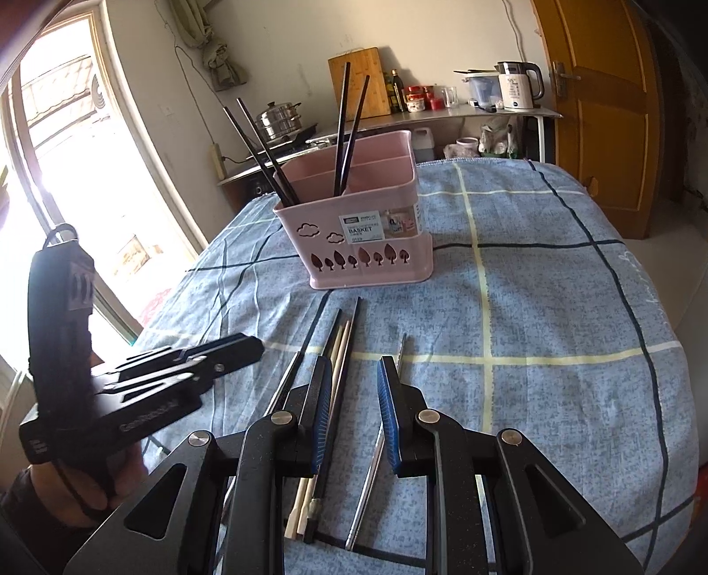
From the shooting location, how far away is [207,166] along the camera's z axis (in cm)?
131.4

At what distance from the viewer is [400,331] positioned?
0.244 meters

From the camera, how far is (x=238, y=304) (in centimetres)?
34.9

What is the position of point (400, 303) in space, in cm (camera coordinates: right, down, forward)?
(4.8, 0.6, 26.9)

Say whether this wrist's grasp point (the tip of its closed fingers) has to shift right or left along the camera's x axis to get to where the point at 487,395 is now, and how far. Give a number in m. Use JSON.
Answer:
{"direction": "right", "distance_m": 0.099}

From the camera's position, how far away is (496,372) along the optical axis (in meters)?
0.183

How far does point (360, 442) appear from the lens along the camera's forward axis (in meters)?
0.181

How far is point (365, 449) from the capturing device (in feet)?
0.578

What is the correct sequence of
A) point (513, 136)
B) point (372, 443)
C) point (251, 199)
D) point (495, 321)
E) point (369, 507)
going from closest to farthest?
point (369, 507)
point (372, 443)
point (495, 321)
point (513, 136)
point (251, 199)

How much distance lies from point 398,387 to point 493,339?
146mm

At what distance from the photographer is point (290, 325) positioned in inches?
11.56

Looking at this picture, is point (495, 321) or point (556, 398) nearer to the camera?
point (556, 398)

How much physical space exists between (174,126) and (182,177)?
32.0cm

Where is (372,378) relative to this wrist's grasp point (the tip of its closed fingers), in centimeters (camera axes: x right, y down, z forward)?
(1.6, 3.1, 8.9)

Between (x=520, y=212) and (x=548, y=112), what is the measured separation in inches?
40.58

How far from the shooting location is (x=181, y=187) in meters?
1.189

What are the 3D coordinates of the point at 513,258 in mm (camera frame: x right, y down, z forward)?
(178, -43, 262)

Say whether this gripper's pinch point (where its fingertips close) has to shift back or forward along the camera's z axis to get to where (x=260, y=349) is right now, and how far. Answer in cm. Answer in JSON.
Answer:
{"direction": "forward", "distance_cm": 5.3}

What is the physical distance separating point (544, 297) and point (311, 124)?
1.673m

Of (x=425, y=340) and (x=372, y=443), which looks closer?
(x=372, y=443)

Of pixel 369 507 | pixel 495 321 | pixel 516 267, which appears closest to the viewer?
pixel 369 507

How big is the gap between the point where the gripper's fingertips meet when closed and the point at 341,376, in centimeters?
10.3

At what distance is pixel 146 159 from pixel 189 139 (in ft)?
0.918

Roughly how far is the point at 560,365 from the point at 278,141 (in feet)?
4.843

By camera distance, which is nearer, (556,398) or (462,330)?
(556,398)

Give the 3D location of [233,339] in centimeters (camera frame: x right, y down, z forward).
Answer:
(-8.2, 2.9, 17.5)

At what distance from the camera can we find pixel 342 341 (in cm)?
25.3
